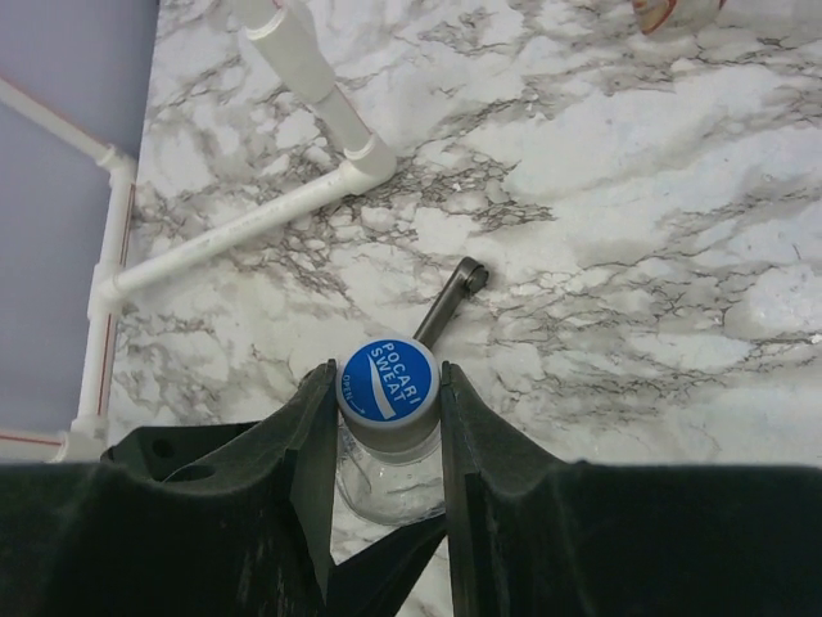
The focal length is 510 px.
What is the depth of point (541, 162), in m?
0.406
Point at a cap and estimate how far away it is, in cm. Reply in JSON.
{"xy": [389, 379], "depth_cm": 13.9}
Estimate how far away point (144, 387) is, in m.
0.632
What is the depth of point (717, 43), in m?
0.350
